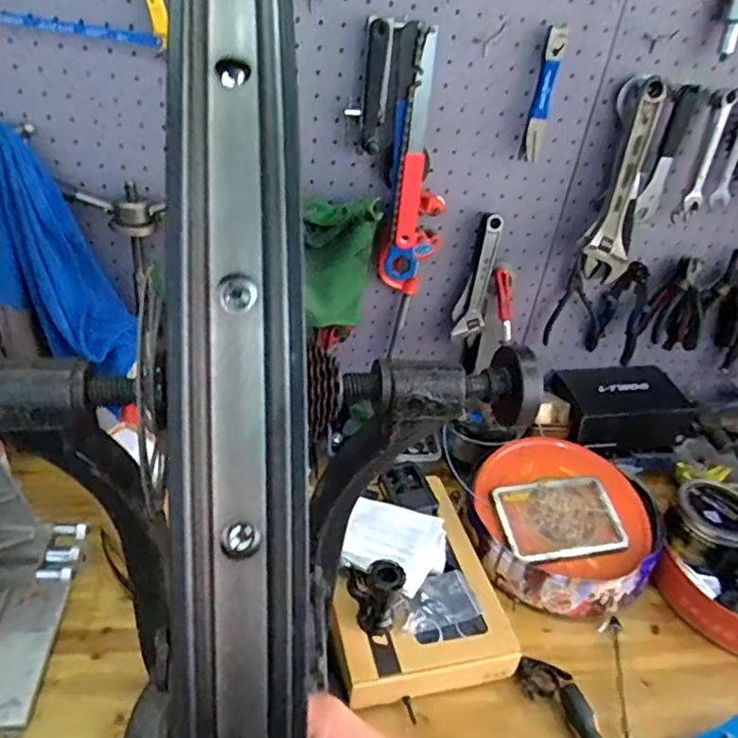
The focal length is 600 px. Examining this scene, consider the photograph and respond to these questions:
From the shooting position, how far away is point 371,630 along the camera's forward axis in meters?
0.756

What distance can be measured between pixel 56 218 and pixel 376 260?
46.7 cm

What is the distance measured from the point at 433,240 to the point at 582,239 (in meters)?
0.234

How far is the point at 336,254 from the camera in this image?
2.990ft

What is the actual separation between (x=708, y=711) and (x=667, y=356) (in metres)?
0.615

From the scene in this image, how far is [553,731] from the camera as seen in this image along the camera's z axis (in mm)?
737

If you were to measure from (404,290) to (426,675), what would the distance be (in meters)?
0.569

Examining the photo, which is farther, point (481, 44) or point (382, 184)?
point (382, 184)

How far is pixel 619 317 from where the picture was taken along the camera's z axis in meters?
1.099

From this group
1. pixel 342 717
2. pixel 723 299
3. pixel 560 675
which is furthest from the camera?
pixel 723 299

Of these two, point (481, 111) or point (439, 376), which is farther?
point (481, 111)

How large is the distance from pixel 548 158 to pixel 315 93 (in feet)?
1.183

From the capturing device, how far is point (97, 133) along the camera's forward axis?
0.844 m

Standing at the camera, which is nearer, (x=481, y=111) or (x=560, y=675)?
(x=560, y=675)

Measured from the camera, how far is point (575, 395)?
3.767 feet

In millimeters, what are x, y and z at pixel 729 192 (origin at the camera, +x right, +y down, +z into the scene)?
(571, -280, 956)

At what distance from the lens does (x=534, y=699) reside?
2.514 feet

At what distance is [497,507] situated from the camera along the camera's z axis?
0.930 m

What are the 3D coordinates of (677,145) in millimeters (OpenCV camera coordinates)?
(463, -336, 904)

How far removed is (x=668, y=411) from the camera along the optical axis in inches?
44.29

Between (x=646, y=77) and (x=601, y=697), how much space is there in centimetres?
83.6

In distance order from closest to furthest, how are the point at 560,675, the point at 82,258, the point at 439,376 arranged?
the point at 439,376 → the point at 560,675 → the point at 82,258

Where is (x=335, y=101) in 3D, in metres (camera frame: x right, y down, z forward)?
(-0.047, -0.373, 0.841)
